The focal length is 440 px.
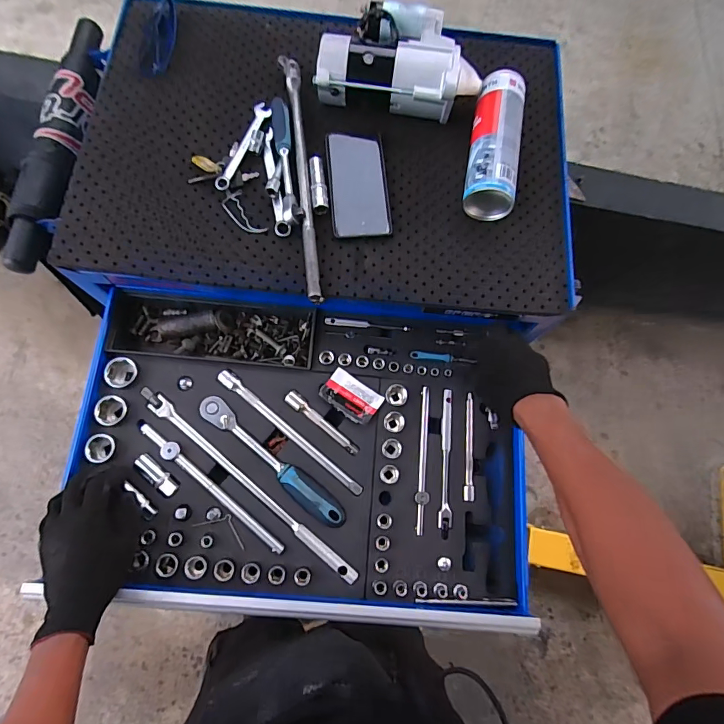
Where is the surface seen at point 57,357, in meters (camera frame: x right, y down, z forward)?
(-1.038, -0.014, 1.486)

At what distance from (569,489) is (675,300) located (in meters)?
1.50

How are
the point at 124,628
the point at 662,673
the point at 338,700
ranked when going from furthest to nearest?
the point at 124,628, the point at 338,700, the point at 662,673

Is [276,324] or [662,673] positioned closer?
[662,673]

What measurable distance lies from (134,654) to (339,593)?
110.8cm

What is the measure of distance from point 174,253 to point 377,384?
1.056 feet

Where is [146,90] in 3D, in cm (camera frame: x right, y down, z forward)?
(-30.9, -39.0, 62.5)

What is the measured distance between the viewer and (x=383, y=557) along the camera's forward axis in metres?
0.56

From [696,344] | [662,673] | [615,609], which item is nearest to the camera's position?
[662,673]

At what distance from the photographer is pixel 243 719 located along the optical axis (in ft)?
1.44

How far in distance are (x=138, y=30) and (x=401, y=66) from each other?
40.6cm

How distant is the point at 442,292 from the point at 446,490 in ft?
0.88

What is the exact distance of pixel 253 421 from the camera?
0.60m

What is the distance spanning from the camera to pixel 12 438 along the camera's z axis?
4.570 feet

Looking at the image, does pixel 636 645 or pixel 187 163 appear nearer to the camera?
pixel 636 645

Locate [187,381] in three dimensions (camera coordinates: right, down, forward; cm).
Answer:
(-24.5, 2.7, 61.2)

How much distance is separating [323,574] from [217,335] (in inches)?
14.37

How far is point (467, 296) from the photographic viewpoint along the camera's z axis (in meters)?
0.58

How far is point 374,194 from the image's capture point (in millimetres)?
604

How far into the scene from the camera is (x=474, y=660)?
1.22 m

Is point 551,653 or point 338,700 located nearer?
point 338,700

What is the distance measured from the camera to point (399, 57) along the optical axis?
1.919ft

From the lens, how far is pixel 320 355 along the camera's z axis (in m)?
0.62
